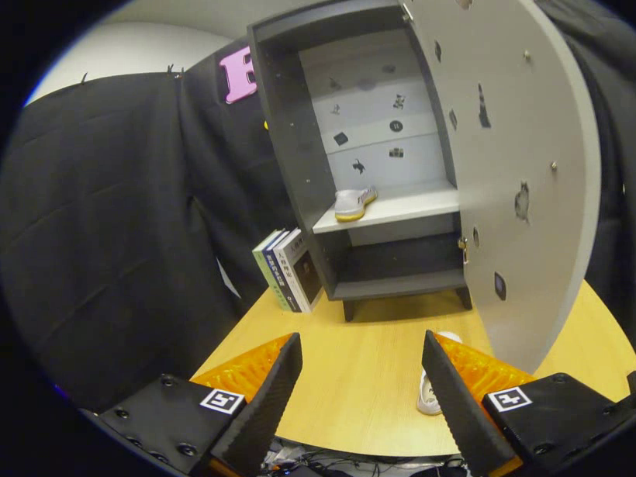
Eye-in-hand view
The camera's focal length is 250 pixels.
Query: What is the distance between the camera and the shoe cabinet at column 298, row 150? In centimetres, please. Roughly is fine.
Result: 57
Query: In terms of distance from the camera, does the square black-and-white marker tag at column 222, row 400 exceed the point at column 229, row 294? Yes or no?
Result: No.
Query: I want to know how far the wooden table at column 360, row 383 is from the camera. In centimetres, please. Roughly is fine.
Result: 46
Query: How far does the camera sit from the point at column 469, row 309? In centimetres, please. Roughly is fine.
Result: 54
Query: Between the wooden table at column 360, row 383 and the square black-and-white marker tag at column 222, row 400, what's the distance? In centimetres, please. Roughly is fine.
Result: 50
